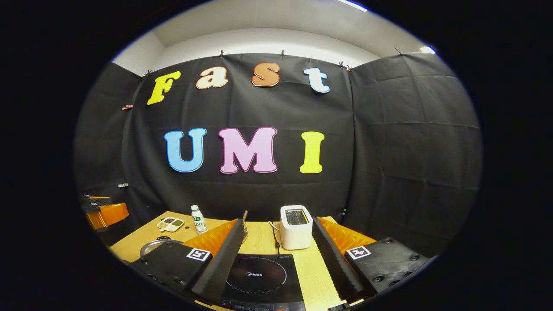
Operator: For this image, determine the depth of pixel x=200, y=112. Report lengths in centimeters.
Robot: 80.2 centimeters or so.
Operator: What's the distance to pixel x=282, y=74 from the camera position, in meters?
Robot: Pixel x=282, y=74 sits about 0.898 meters away.
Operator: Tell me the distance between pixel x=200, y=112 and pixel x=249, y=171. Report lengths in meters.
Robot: Close to 0.578 meters.
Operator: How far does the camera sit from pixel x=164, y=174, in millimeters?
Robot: Roughly 733 millimeters from the viewpoint.
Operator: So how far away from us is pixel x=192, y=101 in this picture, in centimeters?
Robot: It's roughly 77.5 centimeters from the lens.
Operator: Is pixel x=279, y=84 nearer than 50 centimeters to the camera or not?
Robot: No.
